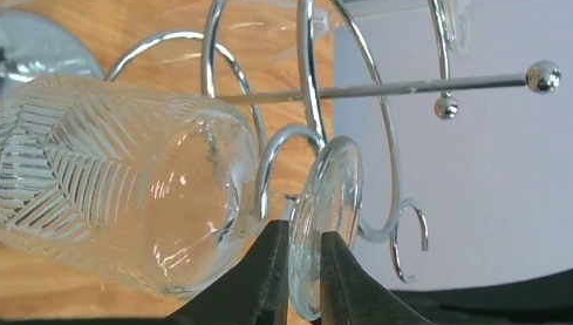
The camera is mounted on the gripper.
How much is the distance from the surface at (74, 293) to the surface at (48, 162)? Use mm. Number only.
224
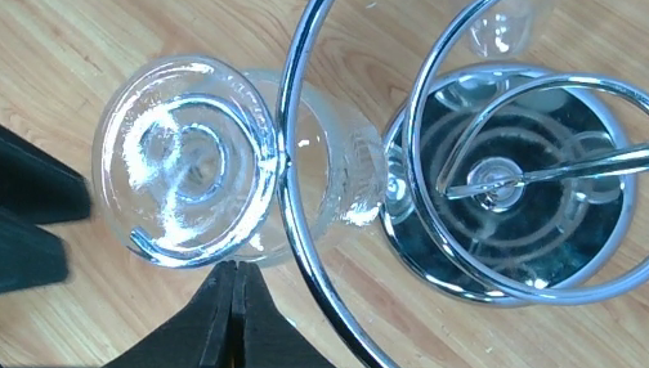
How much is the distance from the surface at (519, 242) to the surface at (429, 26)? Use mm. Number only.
145
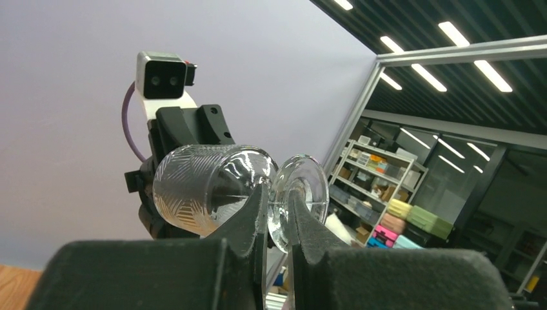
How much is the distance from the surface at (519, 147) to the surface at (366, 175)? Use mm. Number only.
2031
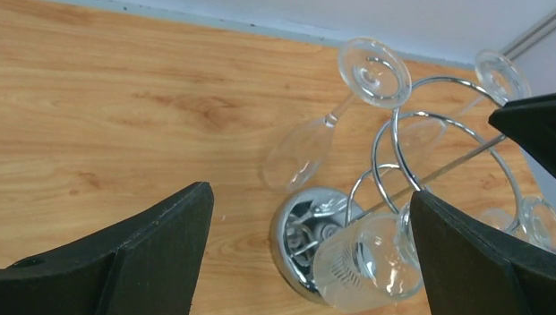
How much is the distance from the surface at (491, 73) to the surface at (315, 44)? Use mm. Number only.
370
